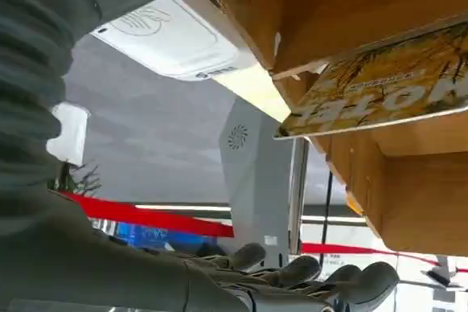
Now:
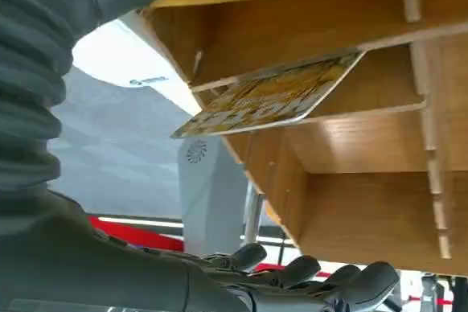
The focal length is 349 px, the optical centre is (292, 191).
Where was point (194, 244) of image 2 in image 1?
[242, 227]
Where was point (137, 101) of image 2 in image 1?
[172, 90]
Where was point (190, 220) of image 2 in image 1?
[238, 204]
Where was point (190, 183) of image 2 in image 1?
[234, 168]
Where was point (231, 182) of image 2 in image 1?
[275, 164]
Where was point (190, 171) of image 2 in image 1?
[233, 156]
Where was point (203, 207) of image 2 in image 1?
[248, 190]
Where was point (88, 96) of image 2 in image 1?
[126, 89]
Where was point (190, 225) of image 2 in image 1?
[237, 209]
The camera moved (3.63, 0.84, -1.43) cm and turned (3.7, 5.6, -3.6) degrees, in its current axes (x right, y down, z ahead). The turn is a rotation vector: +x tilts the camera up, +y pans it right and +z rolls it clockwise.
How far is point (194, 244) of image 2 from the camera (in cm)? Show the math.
In image 1: (242, 227)
Lens distortion: small
Without the rotation = (242, 227) rotated by (-3.7, -5.6, 3.6) degrees = (203, 246)
Parallax in x = 203 - 194 = 9 px, too small to triangulate
Depth by eye ≈ 111.0 cm
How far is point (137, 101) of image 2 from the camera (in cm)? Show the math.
In image 1: (172, 90)
Lens distortion: small
Without the rotation = (172, 90) rotated by (-3.7, -5.6, 3.6) degrees = (141, 102)
Parallax in x = 141 - 137 = 4 px, too small to triangulate
Depth by eye ≈ 204.6 cm
